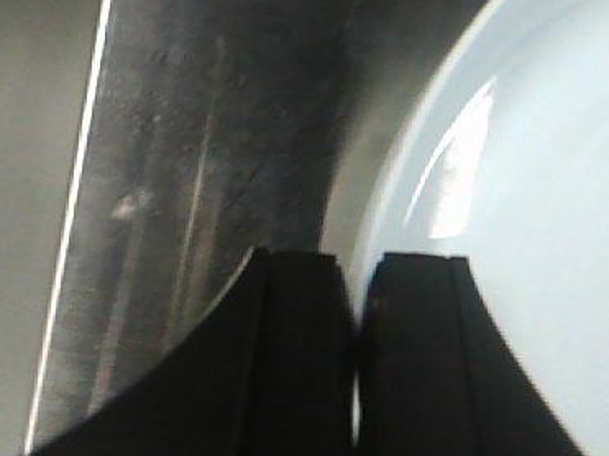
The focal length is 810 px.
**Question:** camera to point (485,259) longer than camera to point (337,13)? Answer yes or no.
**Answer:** No.

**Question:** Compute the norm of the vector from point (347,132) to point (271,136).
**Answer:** About 2 centimetres.

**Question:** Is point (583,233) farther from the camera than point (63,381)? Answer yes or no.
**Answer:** No.

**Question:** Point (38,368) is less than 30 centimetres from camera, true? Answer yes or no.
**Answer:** Yes.

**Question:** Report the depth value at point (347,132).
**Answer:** Roughly 20 centimetres from the viewpoint.

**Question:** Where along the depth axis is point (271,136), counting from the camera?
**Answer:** Its depth is about 20 centimetres.

